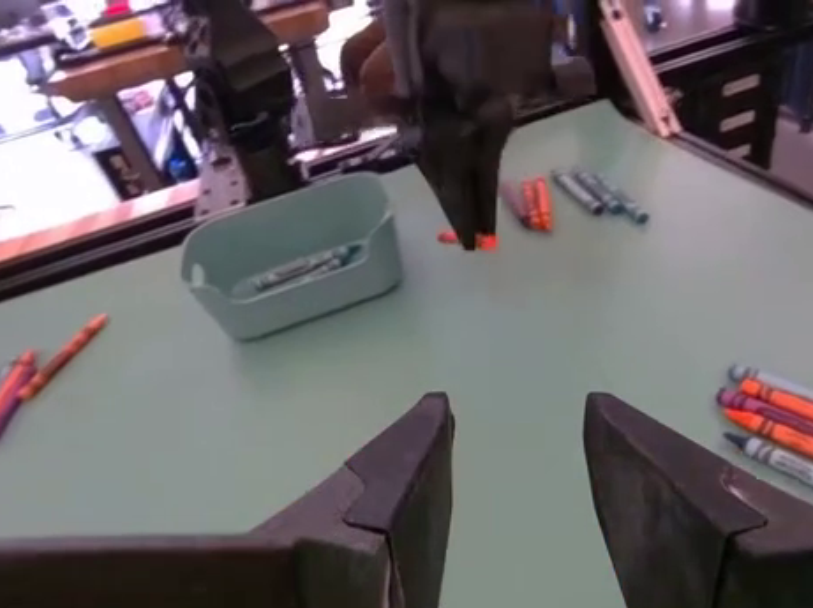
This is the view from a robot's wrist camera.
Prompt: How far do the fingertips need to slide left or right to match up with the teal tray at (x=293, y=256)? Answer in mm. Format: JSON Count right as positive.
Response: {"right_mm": -157}

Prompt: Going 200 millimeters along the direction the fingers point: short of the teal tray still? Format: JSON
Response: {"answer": true}

